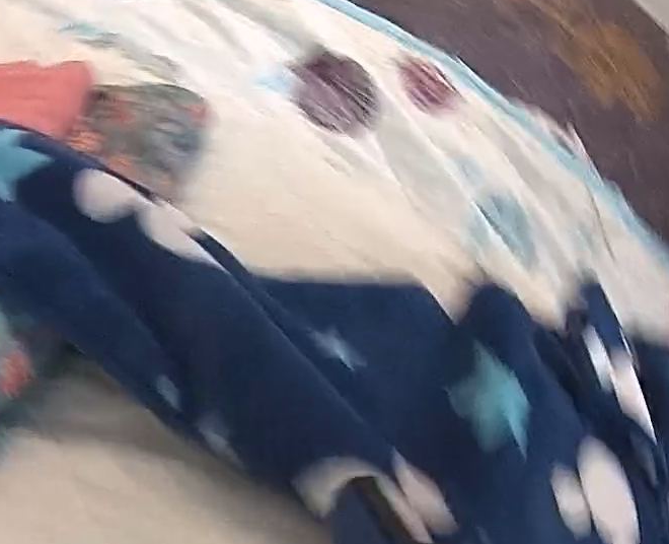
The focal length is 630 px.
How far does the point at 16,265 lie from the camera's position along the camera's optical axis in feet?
0.73

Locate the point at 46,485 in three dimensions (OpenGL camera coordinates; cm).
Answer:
(-9.6, -7.3, -18.7)

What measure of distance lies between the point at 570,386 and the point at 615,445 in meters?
0.04

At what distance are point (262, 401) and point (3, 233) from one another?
125 mm

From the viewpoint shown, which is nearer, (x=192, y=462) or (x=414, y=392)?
(x=192, y=462)

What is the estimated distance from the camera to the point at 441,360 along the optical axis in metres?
0.28

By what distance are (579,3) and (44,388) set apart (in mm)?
1032

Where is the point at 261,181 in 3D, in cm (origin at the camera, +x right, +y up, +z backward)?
(-4.4, 5.5, -38.0)

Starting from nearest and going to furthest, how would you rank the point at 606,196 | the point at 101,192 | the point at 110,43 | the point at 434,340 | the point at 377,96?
the point at 101,192, the point at 434,340, the point at 110,43, the point at 377,96, the point at 606,196

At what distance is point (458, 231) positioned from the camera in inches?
17.70

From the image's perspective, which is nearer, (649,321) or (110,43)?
(110,43)

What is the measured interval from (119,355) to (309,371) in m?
0.07

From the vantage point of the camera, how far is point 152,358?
221 mm

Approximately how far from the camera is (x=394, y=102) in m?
0.66

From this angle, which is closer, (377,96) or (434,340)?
(434,340)

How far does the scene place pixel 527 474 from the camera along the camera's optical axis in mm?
245

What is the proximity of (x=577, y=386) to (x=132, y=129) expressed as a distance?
11.48 inches

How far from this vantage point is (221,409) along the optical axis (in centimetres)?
21.3

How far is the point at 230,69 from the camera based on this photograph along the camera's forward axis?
0.59m

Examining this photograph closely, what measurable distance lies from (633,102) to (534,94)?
252 mm

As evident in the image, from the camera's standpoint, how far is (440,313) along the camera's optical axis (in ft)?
0.96

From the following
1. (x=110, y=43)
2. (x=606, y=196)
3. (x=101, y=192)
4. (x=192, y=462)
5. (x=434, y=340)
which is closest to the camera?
(x=192, y=462)

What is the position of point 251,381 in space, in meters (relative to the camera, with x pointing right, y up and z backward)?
(-0.029, -0.038, -0.215)
